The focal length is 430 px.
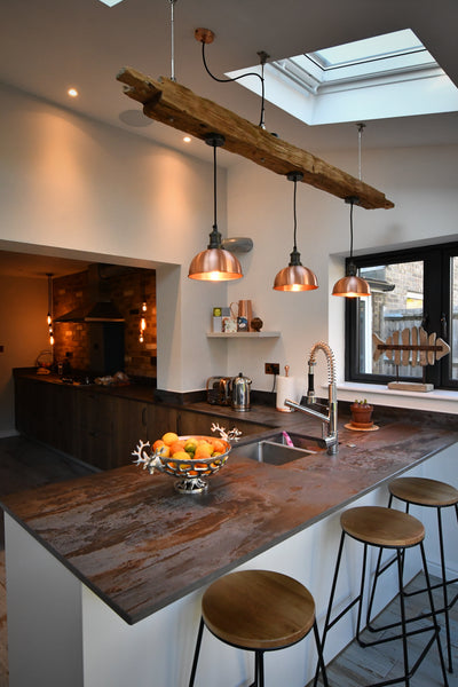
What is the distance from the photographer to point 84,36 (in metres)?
2.04

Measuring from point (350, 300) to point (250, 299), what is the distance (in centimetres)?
95

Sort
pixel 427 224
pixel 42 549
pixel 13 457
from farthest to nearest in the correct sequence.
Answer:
pixel 13 457 > pixel 427 224 > pixel 42 549

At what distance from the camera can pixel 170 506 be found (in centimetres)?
154

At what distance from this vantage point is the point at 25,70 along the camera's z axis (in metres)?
2.43

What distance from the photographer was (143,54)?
7.00ft

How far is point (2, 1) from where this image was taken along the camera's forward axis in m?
1.82

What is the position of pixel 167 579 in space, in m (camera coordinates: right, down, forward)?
(-0.15, 0.60, 1.08)

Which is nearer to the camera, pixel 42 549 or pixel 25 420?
pixel 42 549

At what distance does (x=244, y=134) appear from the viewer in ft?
5.63

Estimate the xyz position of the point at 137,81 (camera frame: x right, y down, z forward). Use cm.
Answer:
(-29, -83, 136)

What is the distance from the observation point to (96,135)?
3.08 m

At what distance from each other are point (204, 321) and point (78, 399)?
1.95m

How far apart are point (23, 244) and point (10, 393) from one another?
4.54 meters

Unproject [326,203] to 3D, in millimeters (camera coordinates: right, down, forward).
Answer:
(767, -1099, 3352)

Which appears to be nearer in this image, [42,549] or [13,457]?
[42,549]

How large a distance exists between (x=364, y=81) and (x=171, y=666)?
2.91 metres

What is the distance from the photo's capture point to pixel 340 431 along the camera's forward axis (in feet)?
9.06

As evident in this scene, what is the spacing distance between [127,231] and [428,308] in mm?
2263

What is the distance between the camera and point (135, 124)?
3.11 metres

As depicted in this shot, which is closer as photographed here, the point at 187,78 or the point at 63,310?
the point at 187,78

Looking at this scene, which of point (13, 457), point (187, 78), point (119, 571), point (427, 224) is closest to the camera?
point (119, 571)

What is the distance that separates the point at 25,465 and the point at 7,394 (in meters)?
1.92
